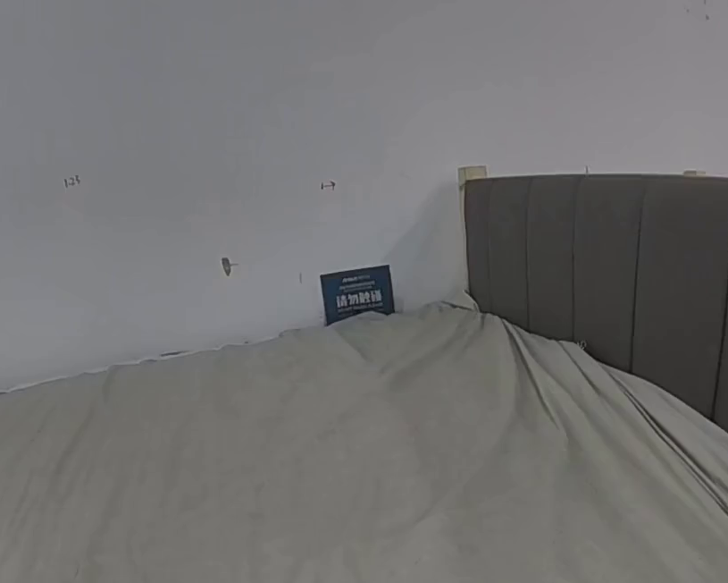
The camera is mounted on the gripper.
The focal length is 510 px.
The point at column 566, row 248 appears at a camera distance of 767 millimeters.
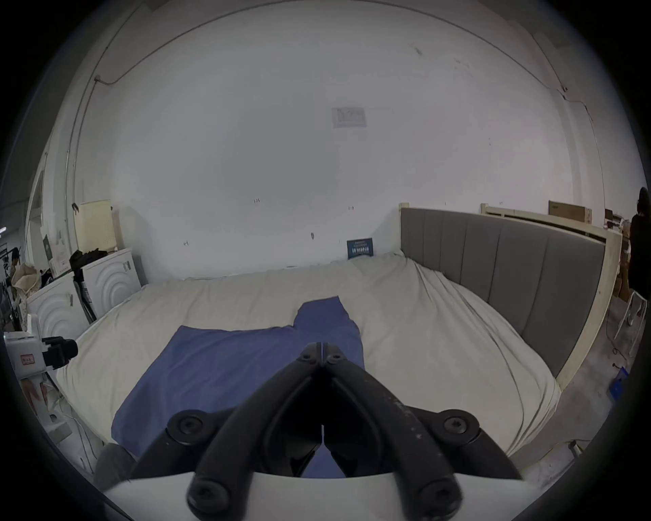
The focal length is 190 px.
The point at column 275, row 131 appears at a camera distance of 1046 millimeters.
